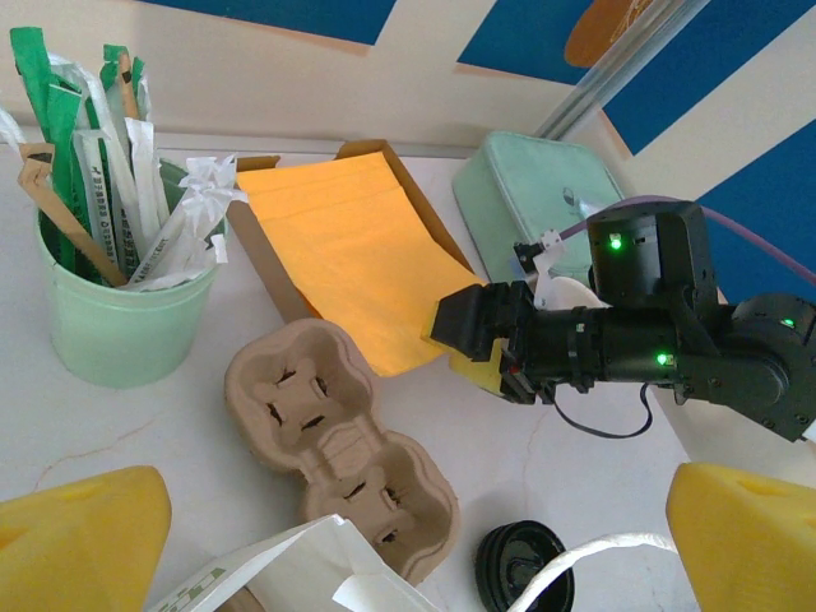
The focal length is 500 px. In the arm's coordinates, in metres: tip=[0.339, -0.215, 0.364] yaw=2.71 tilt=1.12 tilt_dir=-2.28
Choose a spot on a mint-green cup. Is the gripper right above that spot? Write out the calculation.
Mint-green cup: pixel (120, 338)
Where the gripper would land: (279, 555)
Error right in the image ≈ -0.081 m
Error up in the image ≈ 0.139 m
Image right, in the arm's axes = (cos(yaw), sin(yaw)) = (cos(2.71), sin(2.71)) = (-0.908, 0.418)
Image up, in the arm's axes = (-sin(yaw), cos(yaw)) = (-0.418, -0.908)
Move = error right * image right + error up * image up = -0.081 * (-0.908, 0.418) + 0.139 * (-0.418, -0.908) = (0.015, -0.160) m
Target = tip + move = (0.339, -0.215) + (0.015, -0.160) = (0.354, -0.375) m
Distance to move = sqrt(0.015^2 + (-0.160)^2) = 0.161 m
Lined up (within 0.02 m)? 0.161 >= 0.02, so no
